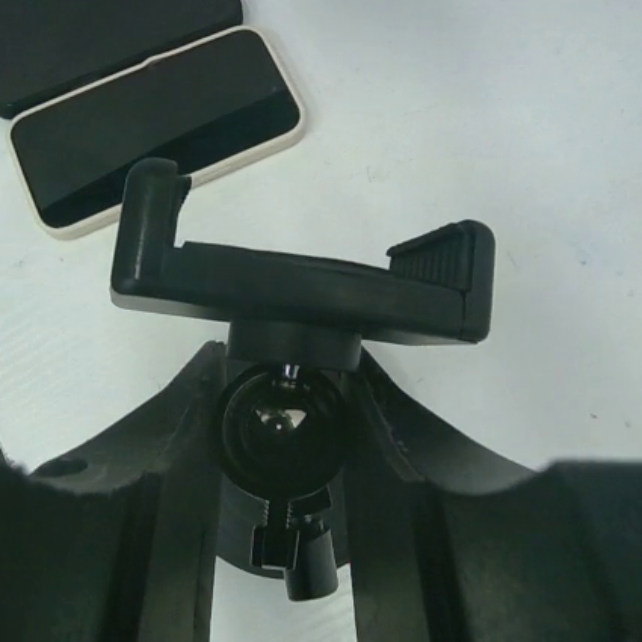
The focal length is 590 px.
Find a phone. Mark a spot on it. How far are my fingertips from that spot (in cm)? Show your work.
Where the fingertips would meet: pixel (285, 357), depth ≈ 14.9 cm
Phone: pixel (213, 106), depth ≈ 31.2 cm
Ahead = object depth - fingertip depth = 31.2 - 14.9 = 16.3 cm
Right of the fingertips ≈ -3.9 cm
Down from the fingertips ≈ -11.3 cm
Straight-line distance = √(ahead² + right² + down²) = √(16.3² + (-3.9)² + (-11.3)²) = 20.2 cm
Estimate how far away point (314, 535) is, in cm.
12.7
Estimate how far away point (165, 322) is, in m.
0.293
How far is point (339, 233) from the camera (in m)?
0.305
